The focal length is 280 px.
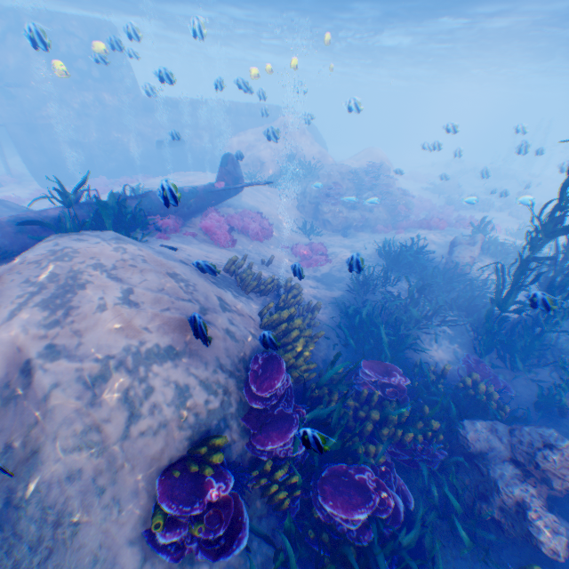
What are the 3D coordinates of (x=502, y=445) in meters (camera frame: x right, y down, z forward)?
(4.35, 3.21, 5.66)

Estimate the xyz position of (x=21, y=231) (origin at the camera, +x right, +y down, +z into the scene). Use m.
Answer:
(-6.18, -1.24, 6.70)

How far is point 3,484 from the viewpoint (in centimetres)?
348

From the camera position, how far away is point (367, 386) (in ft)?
22.9

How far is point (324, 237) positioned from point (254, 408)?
13.2 metres

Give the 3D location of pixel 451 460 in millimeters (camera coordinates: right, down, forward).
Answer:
(3477, 3662, 5934)

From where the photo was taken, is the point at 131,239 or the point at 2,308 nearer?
the point at 2,308

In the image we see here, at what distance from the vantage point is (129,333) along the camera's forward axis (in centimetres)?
439

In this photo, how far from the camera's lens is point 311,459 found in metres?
5.48

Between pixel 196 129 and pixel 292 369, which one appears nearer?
pixel 292 369

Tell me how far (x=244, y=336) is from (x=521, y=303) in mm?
6949

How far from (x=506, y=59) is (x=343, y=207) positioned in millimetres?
30425

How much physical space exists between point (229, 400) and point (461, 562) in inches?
185

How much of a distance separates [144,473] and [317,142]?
34231mm

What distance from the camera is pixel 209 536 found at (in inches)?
139

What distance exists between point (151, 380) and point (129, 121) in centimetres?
2610

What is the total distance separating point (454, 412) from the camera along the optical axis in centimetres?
656

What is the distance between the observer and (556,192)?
31.1 m

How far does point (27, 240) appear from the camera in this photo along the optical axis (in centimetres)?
672

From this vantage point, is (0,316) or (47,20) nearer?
(0,316)

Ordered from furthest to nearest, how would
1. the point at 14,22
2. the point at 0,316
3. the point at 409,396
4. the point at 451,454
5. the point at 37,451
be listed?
the point at 14,22 → the point at 409,396 → the point at 451,454 → the point at 0,316 → the point at 37,451

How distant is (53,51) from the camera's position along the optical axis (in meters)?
21.2

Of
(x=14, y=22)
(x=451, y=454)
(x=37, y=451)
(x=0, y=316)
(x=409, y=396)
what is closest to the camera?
(x=37, y=451)
